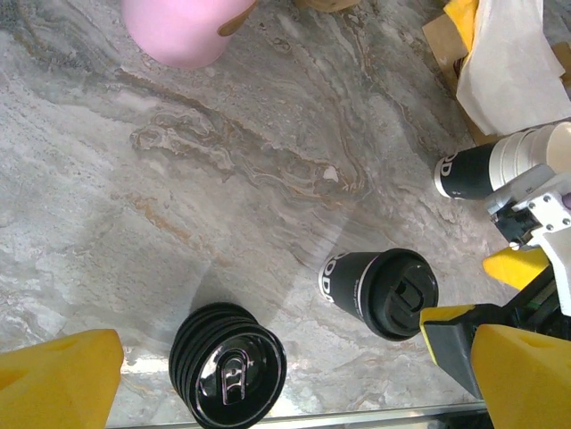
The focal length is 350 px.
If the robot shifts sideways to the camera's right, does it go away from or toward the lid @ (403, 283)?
toward

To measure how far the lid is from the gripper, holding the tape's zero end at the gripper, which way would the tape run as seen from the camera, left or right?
right

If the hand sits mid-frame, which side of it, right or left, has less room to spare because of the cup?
right

